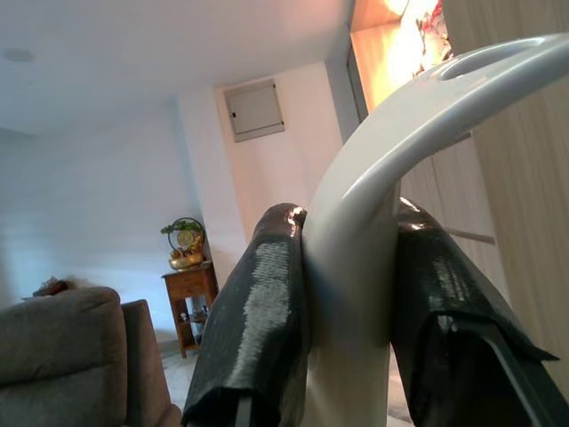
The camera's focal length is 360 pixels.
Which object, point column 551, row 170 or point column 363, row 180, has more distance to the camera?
Point column 551, row 170
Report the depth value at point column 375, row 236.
67 mm
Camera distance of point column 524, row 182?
1052 mm
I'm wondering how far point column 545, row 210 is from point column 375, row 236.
1227 mm
